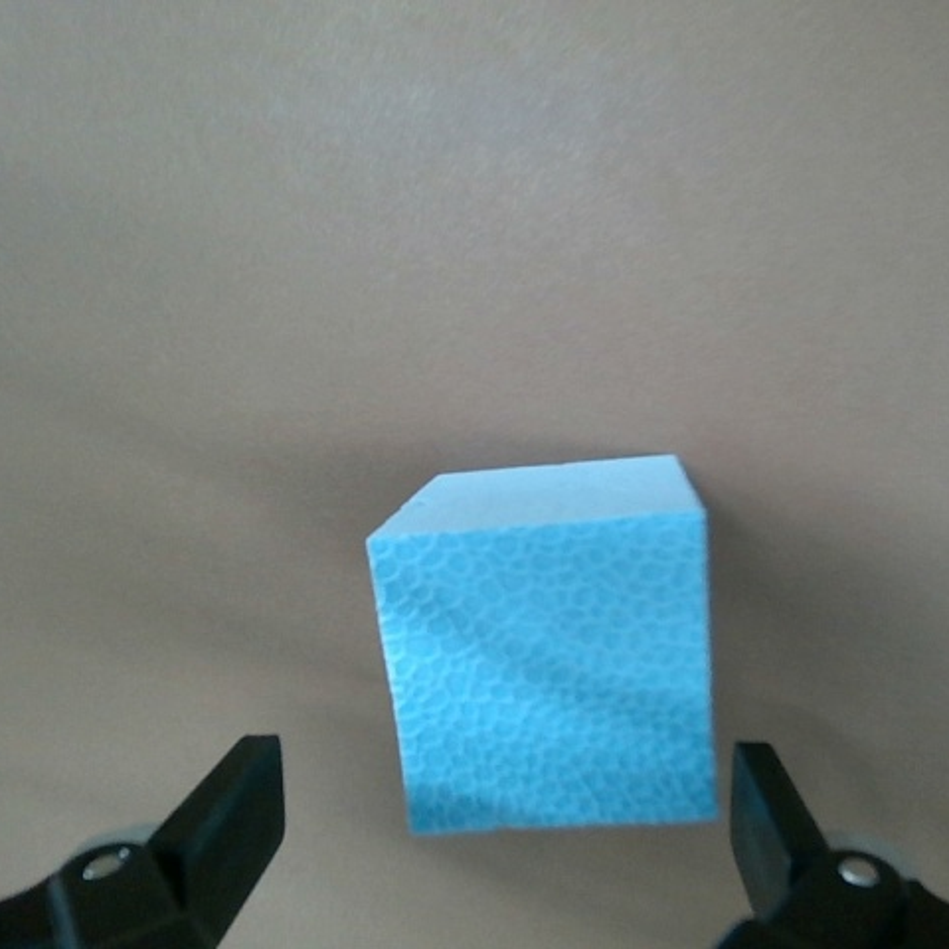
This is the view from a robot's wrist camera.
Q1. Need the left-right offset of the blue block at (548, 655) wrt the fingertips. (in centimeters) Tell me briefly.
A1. Close to 0.8 cm to the right.

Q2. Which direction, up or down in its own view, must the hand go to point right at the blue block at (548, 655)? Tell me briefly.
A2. Should be up.

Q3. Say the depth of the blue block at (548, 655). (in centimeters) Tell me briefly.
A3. It's about 13.7 cm away.

